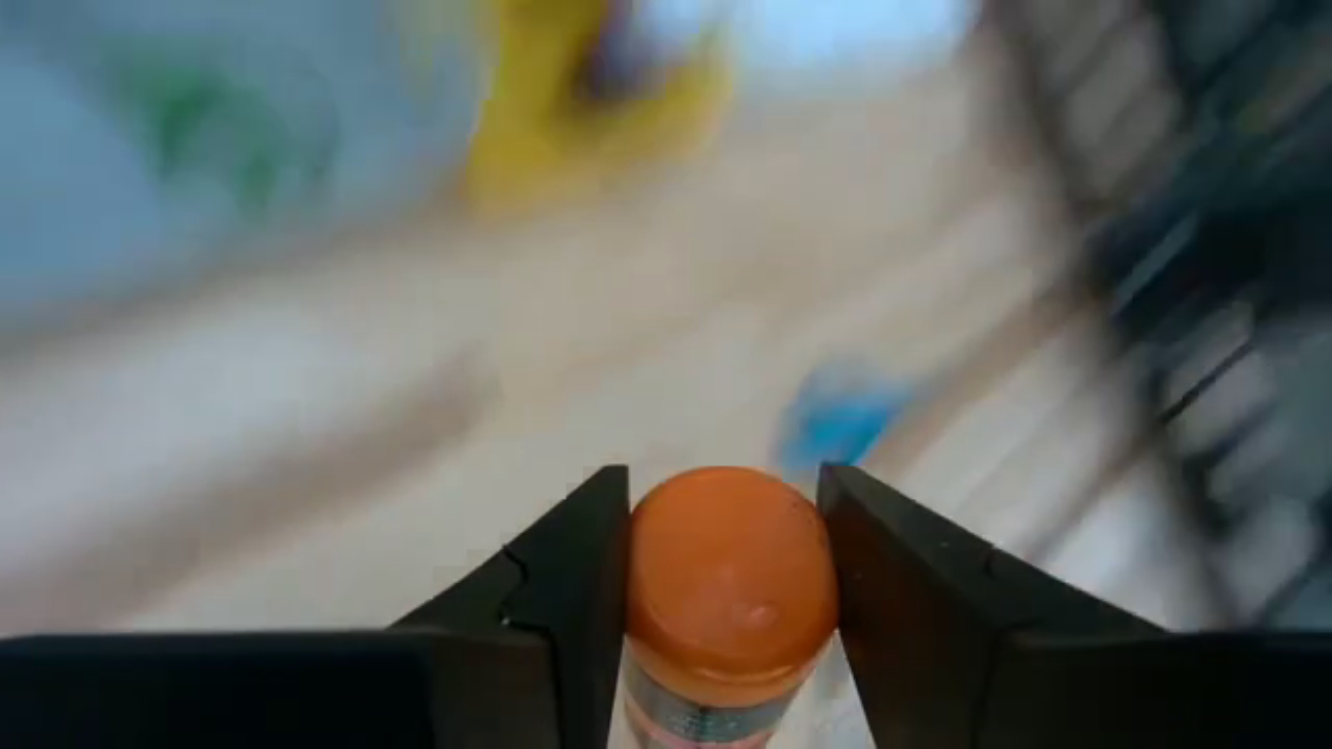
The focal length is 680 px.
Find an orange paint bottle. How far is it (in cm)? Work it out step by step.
Pixel: (733, 581)
Opposite edges: (629, 608), (835, 608)
Apparent size = 835 - 629 = 206 px
Actual size ≈ 2.8 cm
Distance = focal length · actual size / apparent size = 680 · 2.8 / 206 = 9.2 cm
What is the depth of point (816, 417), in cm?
37.6
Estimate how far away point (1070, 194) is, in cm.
53.9
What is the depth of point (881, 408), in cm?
40.3
